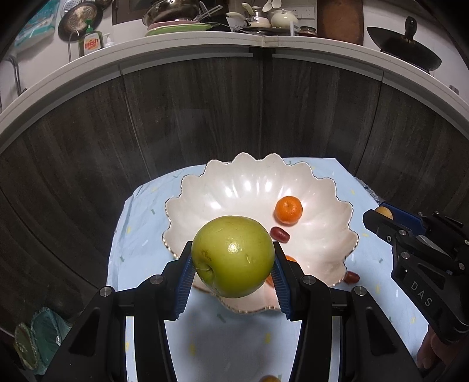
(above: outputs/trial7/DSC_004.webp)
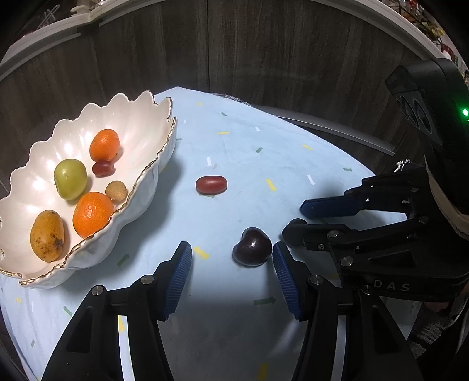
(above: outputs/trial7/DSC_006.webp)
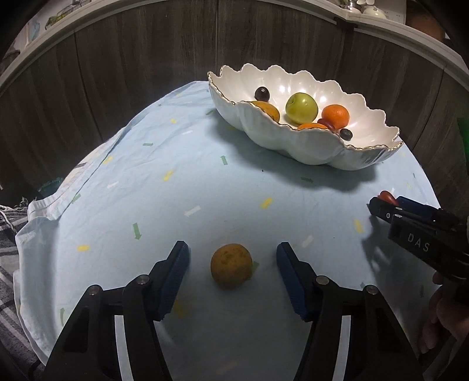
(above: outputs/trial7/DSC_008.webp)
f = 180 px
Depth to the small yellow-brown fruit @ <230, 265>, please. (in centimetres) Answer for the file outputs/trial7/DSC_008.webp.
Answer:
roughly 9.5 centimeters
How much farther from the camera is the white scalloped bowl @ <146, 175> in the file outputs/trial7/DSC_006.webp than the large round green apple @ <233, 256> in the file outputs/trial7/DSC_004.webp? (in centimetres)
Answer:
2.2 centimeters
